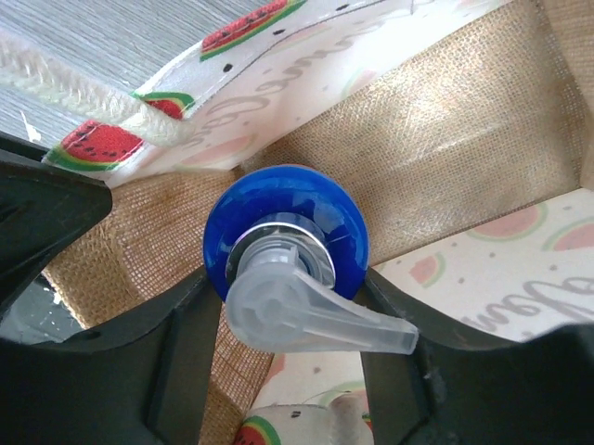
Does the spot at pixel (x=137, y=220) sit beyond the 0.09 metres mark from the camera?
[1] No
[2] Yes
2
Does the spot at pixel (x=132, y=190) sit beyond the 0.2 metres mark from the camera?
[1] No
[2] Yes
1
Does the spot at pixel (x=379, y=92) sit beyond the 0.1 metres mark from the camera?
[1] No
[2] Yes
2
Does the spot at pixel (x=426, y=247) sit beyond the 0.2 metres mark from the camera?
[1] Yes
[2] No
1
Does the blue-capped bottle at (x=279, y=209) sit beyond the 0.07 metres mark from the camera?
[1] Yes
[2] No
1
Does the spot at pixel (x=430, y=181) sit beyond the 0.1 metres mark from the camera?
[1] Yes
[2] No
1
is the spot at pixel (x=200, y=289) closer than 0.07 metres to the camera
[1] No
[2] Yes
1
